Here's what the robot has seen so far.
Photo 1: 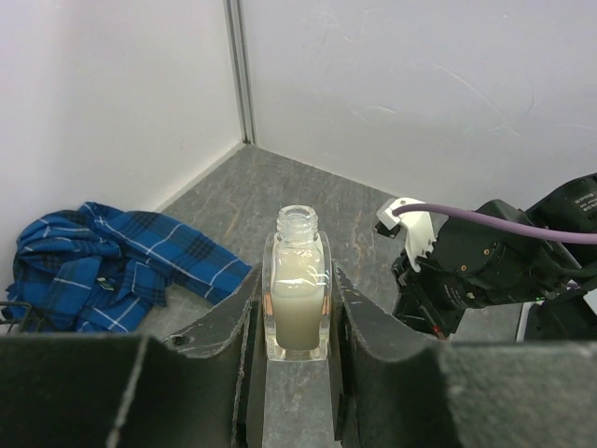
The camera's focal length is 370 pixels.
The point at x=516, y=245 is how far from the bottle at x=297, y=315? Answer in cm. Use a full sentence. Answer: distance from the bottle at x=297, y=315 to the point at x=516, y=245 is roughly 24.3 cm
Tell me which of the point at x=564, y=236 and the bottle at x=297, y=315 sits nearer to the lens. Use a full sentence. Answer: Weighing the point at x=564, y=236 against the bottle at x=297, y=315 for camera distance, the nearer is the bottle at x=297, y=315.
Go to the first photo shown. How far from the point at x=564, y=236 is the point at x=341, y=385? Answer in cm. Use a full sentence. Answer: The distance of the point at x=341, y=385 from the point at x=564, y=236 is about 25.4 cm.
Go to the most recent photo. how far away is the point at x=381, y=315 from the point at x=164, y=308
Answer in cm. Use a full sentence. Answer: The estimated distance from the point at x=381, y=315 to the point at x=164, y=308 is 59.3 cm.
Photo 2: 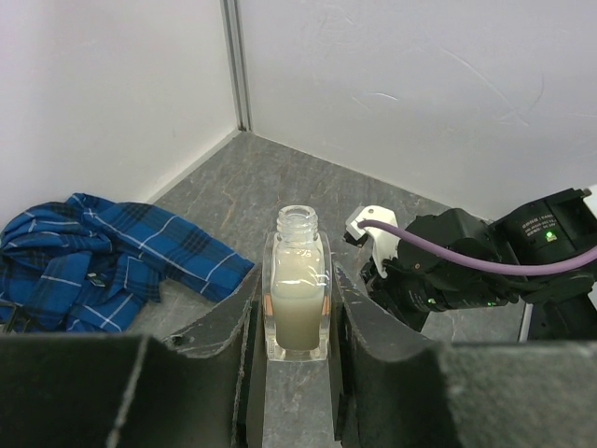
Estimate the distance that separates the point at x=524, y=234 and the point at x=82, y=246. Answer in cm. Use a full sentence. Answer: A straight line from the point at x=524, y=234 to the point at x=82, y=246 would be 56.2 cm long.
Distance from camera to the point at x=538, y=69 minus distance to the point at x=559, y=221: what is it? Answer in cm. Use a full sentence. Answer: Depth-wise, the point at x=538, y=69 exceeds the point at x=559, y=221 by 26.5 cm.
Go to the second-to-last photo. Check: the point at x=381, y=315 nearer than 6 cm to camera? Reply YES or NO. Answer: NO
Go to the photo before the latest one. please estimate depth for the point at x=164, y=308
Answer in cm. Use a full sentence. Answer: The z-distance from the camera to the point at x=164, y=308 is 61.6 cm.
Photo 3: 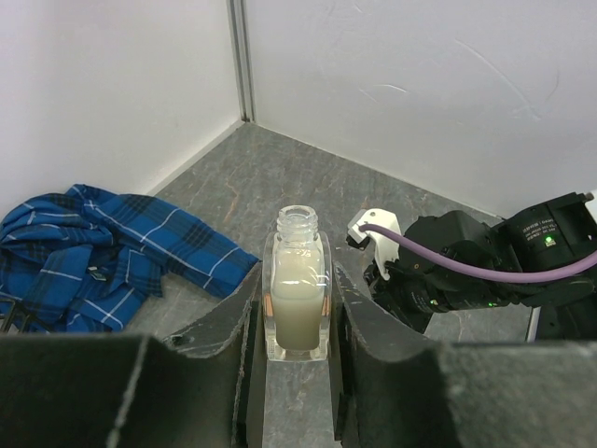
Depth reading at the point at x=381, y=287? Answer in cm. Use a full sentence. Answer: In camera coordinates, the point at x=381, y=287 has a depth of 40.7 cm.
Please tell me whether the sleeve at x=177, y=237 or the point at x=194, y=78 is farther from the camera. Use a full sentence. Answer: Out of the sleeve at x=177, y=237 and the point at x=194, y=78, the one further from the camera is the point at x=194, y=78.
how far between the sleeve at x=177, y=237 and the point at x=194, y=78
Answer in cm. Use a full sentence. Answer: Measured in 3D, the distance from the sleeve at x=177, y=237 to the point at x=194, y=78 is 36.5 cm.
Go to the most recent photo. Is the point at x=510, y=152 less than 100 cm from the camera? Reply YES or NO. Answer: YES
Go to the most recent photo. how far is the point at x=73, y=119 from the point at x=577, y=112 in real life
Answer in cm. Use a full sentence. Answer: The actual distance between the point at x=577, y=112 and the point at x=73, y=119 is close to 80.2 cm.
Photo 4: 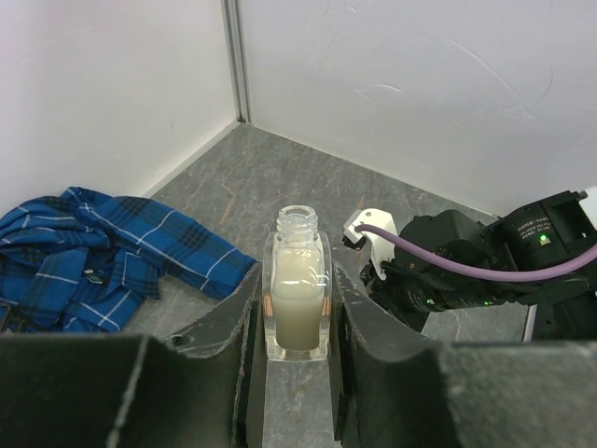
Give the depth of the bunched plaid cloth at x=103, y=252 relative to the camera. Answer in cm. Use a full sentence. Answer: Seen from the camera, the bunched plaid cloth at x=103, y=252 lies at a depth of 56.6 cm.
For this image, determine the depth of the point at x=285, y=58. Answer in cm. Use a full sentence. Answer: The estimated depth of the point at x=285, y=58 from the camera is 78.1 cm.
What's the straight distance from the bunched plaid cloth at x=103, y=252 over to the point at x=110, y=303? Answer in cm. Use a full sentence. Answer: A string stretched from the bunched plaid cloth at x=103, y=252 to the point at x=110, y=303 would measure 8.7 cm.
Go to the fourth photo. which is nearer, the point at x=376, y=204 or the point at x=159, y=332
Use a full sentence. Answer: In the depth comparison of the point at x=376, y=204 and the point at x=159, y=332, the closer one is the point at x=159, y=332.
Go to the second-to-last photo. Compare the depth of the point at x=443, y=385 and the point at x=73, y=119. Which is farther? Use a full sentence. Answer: From the camera's viewpoint, the farther of the point at x=443, y=385 and the point at x=73, y=119 is the point at x=73, y=119.
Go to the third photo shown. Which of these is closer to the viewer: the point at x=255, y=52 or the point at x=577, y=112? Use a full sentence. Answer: The nearer to the camera, of the point at x=255, y=52 and the point at x=577, y=112, is the point at x=577, y=112.
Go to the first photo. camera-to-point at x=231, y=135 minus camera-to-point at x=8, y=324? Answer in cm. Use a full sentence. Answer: The extra depth of the point at x=231, y=135 over the point at x=8, y=324 is 37.4 cm.
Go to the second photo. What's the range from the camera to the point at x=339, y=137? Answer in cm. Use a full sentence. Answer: The distance from the camera to the point at x=339, y=137 is 84.6 cm.
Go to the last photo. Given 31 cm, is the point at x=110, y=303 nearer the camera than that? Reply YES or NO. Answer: NO
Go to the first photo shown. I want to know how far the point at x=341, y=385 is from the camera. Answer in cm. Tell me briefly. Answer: The point at x=341, y=385 is at a depth of 9.4 cm.
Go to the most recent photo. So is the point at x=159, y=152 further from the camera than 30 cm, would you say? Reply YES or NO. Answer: YES
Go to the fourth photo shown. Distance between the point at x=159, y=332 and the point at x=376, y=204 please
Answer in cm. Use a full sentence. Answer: The point at x=159, y=332 and the point at x=376, y=204 sit about 45.4 cm from each other.
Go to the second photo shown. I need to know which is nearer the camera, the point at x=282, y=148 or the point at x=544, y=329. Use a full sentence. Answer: Measured from the camera, the closer of the point at x=282, y=148 and the point at x=544, y=329 is the point at x=544, y=329.
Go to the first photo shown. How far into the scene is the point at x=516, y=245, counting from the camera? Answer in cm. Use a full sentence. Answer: Relative to the camera, the point at x=516, y=245 sits at a depth of 28.2 cm.
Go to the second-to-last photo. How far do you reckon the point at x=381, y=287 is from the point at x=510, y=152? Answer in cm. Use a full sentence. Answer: A straight line from the point at x=381, y=287 to the point at x=510, y=152 would be 44.7 cm long.
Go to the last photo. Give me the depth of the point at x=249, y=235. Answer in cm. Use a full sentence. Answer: From the lens, the point at x=249, y=235 is about 67.5 cm away.
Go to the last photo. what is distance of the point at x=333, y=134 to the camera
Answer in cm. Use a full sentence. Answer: Measured from the camera, the point at x=333, y=134 is 84.9 cm away.
